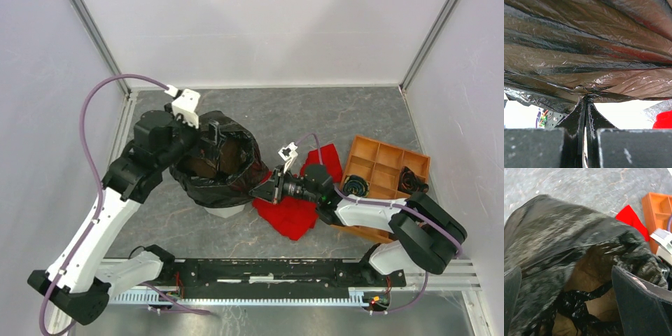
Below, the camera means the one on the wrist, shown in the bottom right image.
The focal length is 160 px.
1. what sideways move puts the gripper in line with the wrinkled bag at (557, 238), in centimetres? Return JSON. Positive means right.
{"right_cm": -1.1}
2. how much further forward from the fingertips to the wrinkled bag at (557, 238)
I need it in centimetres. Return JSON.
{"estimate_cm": 4.7}
